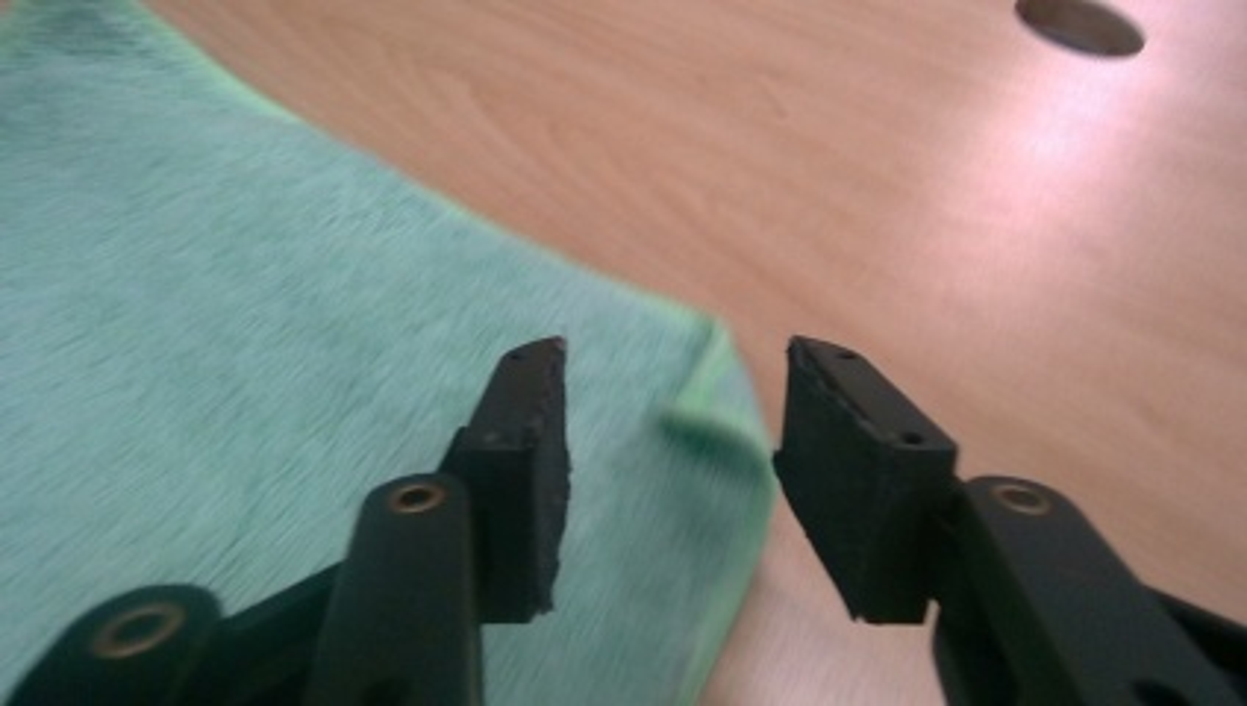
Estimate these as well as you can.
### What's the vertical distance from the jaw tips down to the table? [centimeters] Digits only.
3

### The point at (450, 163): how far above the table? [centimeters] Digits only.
0

